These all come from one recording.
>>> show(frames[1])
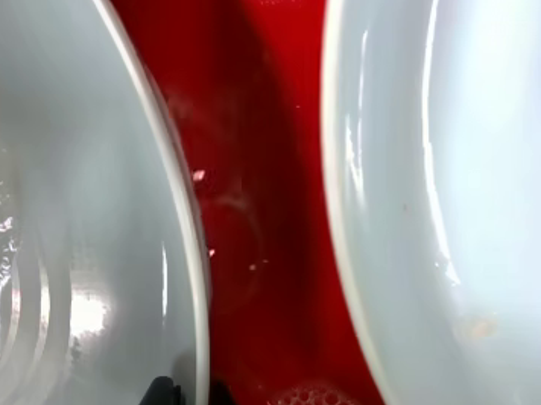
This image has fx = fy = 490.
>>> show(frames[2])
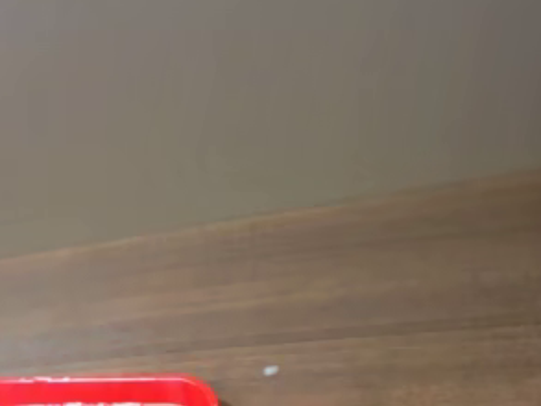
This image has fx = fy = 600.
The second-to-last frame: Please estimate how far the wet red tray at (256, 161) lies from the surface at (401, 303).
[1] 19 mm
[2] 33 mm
2
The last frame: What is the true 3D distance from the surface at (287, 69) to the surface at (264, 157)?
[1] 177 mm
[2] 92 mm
2
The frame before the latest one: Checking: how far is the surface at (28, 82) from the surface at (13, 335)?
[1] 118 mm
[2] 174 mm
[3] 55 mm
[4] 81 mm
3
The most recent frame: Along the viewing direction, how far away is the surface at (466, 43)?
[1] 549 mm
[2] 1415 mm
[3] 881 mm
1
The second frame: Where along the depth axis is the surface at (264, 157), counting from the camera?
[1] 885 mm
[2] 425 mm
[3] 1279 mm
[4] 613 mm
4
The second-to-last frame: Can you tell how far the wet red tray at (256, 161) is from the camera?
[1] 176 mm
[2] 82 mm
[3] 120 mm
2
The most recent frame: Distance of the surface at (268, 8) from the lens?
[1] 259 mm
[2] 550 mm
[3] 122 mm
2
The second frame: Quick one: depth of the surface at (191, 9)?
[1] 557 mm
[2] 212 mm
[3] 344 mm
1
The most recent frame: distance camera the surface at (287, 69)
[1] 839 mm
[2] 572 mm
2
